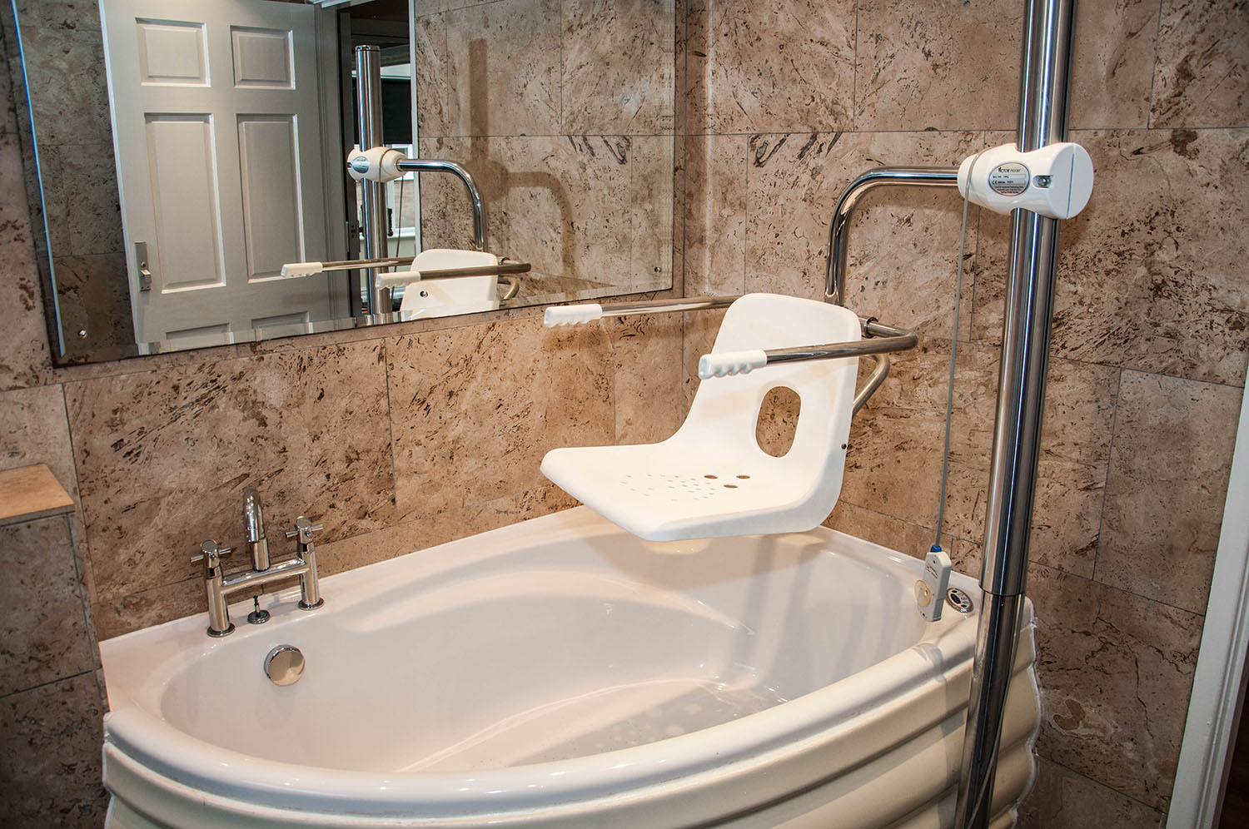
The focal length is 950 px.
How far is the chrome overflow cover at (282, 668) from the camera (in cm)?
163.9
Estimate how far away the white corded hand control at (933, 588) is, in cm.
151.1
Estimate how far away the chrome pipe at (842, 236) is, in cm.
177.4
